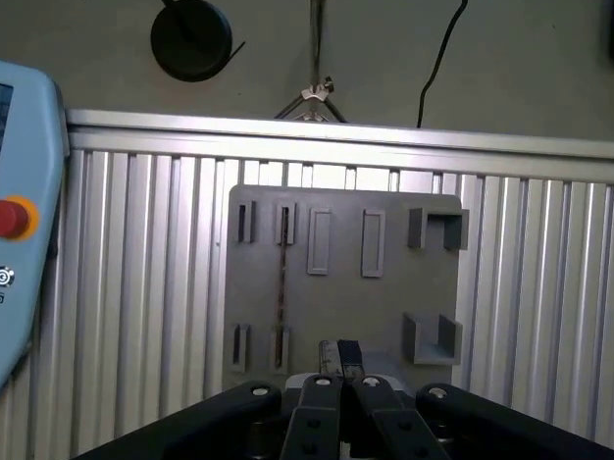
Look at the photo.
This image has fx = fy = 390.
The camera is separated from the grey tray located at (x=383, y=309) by 345 millimeters.
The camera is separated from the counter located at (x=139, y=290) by 349 millimeters.
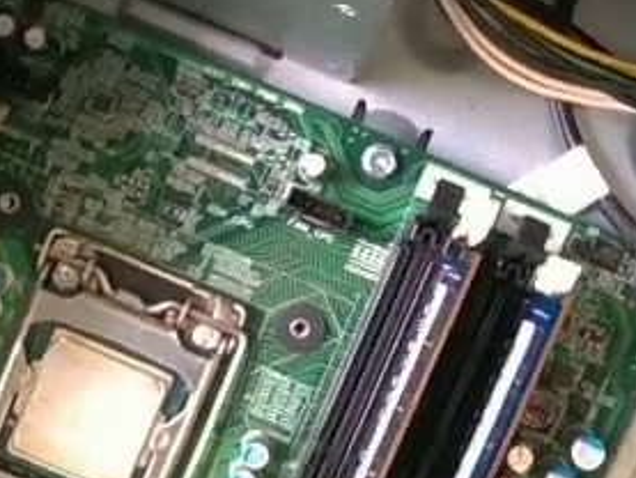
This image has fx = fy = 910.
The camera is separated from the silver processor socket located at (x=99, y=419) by 211 millimeters.
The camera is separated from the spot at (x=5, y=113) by 212 millimeters.
